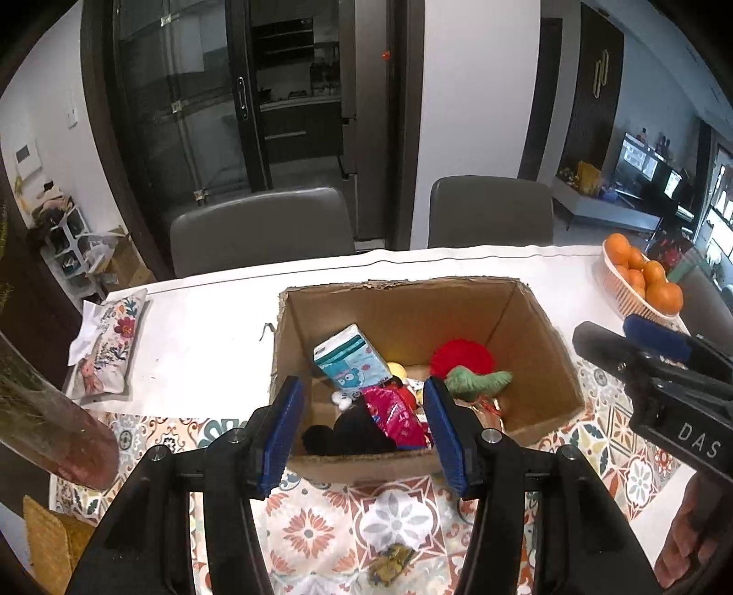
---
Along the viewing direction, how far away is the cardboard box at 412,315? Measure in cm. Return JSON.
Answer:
{"estimate_cm": 27.7}
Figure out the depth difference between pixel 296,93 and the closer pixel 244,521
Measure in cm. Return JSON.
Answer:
{"estimate_cm": 238.0}
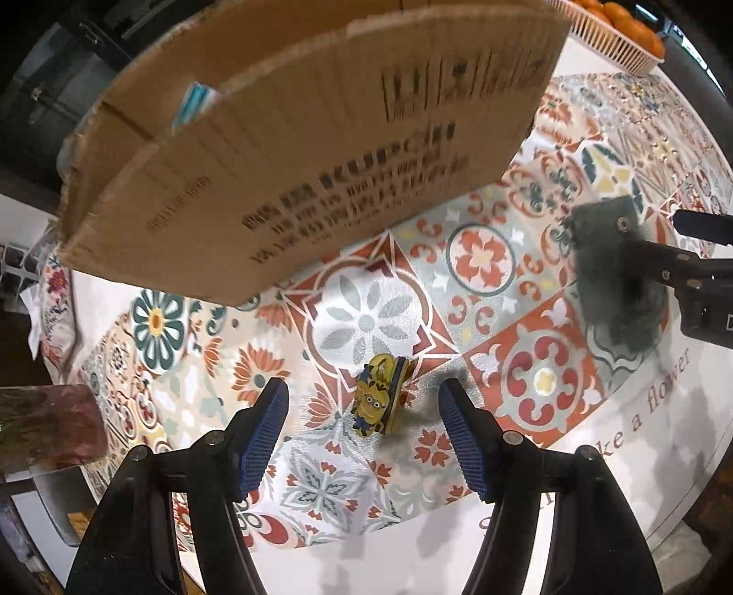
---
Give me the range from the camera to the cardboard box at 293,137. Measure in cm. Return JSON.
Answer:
{"estimate_cm": 7.7}
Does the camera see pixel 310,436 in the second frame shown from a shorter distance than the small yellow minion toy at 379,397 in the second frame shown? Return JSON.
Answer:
{"estimate": false}
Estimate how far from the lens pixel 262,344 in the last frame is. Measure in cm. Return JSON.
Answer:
{"estimate_cm": 20.2}
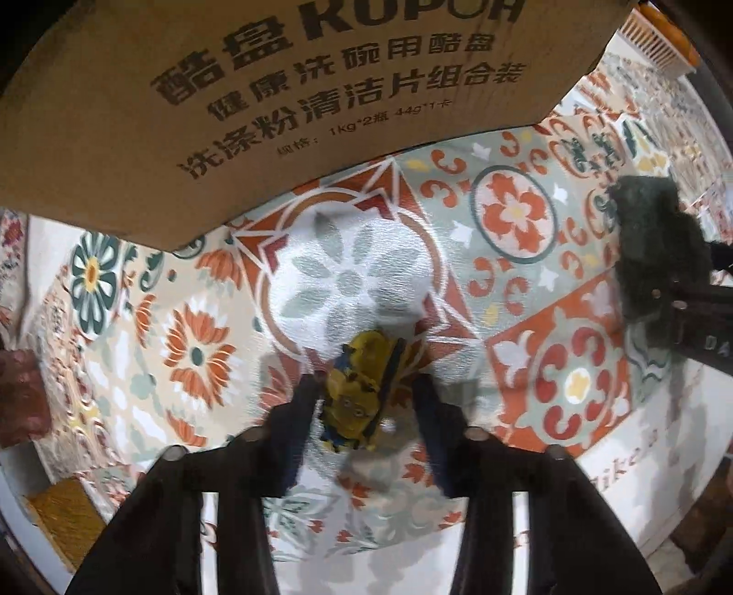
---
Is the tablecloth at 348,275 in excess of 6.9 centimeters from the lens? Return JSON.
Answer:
{"estimate": true}
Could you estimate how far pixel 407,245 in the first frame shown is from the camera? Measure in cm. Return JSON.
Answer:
{"estimate_cm": 153.1}
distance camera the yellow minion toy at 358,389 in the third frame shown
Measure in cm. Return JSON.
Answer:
{"estimate_cm": 9.9}
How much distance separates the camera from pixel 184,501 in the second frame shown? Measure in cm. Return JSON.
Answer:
{"estimate_cm": 20.3}
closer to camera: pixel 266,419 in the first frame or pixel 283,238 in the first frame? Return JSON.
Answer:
{"estimate": "pixel 266,419 in the first frame"}
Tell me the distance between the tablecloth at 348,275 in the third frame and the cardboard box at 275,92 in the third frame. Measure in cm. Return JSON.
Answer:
{"estimate_cm": 8.4}
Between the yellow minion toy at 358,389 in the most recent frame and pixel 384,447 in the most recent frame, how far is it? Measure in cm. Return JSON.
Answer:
{"estimate_cm": 4.8}
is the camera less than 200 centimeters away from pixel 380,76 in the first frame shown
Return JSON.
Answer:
{"estimate": true}
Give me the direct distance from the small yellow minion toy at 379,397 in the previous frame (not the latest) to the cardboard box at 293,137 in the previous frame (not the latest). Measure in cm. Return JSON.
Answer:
{"estimate_cm": 13.6}
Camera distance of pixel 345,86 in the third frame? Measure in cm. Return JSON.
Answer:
{"estimate_cm": 6.6}
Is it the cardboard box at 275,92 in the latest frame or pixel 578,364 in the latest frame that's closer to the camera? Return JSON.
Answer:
{"estimate": "cardboard box at 275,92 in the latest frame"}
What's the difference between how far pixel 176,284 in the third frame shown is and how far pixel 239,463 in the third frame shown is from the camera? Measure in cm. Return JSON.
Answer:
{"estimate_cm": 7.2}
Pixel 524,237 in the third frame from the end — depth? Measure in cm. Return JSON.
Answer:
{"estimate_cm": 59.4}
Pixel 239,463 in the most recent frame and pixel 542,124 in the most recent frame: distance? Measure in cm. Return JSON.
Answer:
{"estimate_cm": 22.0}
